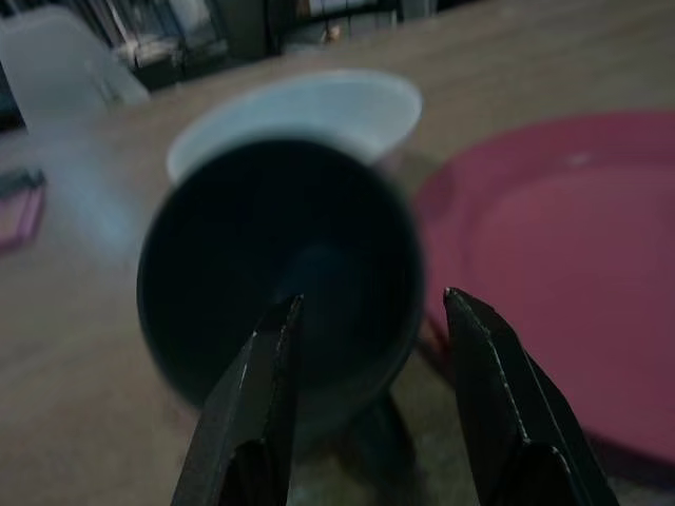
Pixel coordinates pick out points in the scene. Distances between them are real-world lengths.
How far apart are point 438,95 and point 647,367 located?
283 millimetres

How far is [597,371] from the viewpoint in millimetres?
141

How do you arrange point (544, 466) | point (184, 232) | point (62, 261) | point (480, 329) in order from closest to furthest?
1. point (544, 466)
2. point (480, 329)
3. point (184, 232)
4. point (62, 261)

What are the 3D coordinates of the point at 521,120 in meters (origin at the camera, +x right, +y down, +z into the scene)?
(0.127, -0.094, 0.301)

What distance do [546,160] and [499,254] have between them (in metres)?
0.08

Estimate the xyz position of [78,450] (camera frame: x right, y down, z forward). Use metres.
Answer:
(-0.103, 0.077, 0.171)

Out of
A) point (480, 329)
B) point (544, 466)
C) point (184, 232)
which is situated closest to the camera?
point (544, 466)

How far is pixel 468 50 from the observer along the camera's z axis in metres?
0.44

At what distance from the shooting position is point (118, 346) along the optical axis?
0.698ft

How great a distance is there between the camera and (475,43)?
0.45 m

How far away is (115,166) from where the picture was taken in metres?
0.40

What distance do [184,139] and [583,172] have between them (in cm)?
24.1

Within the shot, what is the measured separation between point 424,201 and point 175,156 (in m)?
0.15

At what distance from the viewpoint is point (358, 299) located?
0.17 metres

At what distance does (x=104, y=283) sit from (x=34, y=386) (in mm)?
70

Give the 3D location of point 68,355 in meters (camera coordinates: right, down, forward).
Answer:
(-0.135, 0.049, 0.215)

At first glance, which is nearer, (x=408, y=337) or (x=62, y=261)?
(x=408, y=337)

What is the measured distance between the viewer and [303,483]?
0.14 m

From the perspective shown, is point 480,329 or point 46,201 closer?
point 480,329

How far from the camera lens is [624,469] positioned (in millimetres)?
126

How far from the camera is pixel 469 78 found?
380mm

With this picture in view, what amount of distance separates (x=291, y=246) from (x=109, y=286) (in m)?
0.14
